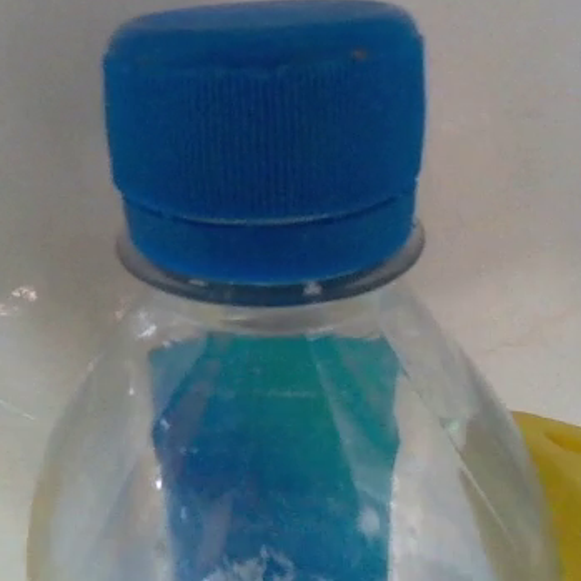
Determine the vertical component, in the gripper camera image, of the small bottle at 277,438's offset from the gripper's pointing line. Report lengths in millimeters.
up by 16

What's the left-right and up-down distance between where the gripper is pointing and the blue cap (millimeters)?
right by 6, then up by 50

